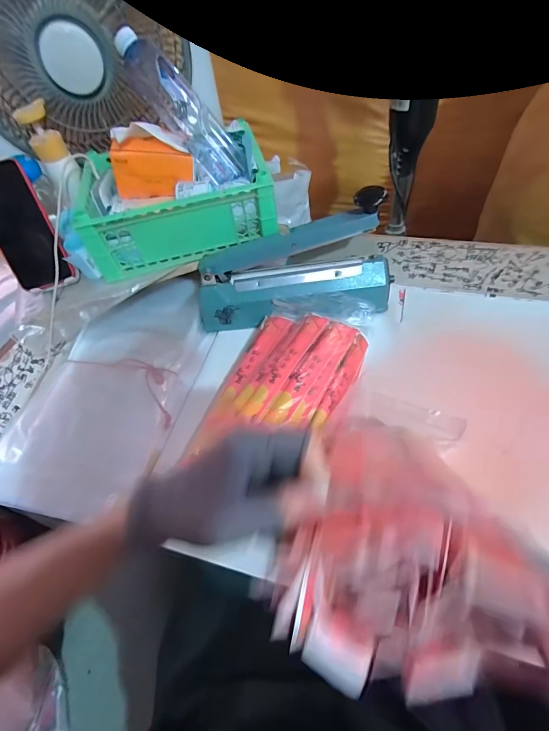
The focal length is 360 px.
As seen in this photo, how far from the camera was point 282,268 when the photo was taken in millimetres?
570

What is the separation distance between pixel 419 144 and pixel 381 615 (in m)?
0.653

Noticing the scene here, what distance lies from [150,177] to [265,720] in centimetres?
69.1

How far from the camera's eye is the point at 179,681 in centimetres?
37.0

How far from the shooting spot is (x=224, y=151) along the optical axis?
1.770 ft

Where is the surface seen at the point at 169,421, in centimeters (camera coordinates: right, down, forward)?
(-15.3, 8.1, 51.9)

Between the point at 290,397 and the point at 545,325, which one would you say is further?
the point at 545,325

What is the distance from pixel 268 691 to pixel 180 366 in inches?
16.19

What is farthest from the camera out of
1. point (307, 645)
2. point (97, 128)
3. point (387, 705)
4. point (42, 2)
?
point (97, 128)

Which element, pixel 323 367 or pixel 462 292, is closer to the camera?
pixel 323 367

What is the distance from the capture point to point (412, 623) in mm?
168

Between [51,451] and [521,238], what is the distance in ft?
2.665

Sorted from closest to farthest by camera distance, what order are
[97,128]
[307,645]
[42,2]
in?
1. [307,645]
2. [42,2]
3. [97,128]

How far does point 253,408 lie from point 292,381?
6.4 centimetres

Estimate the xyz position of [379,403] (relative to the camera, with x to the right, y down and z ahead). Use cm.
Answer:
(14.6, 5.3, 49.9)

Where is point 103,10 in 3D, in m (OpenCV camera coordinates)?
(-0.236, -0.489, 0.493)

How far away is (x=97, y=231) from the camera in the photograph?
0.504m

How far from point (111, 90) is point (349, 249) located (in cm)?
44.4

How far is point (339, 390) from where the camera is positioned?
0.482 m

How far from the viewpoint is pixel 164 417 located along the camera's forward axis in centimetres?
51.8

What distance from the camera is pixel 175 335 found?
58.6cm

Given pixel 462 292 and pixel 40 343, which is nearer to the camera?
pixel 40 343

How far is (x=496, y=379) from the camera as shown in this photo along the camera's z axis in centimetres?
52.0
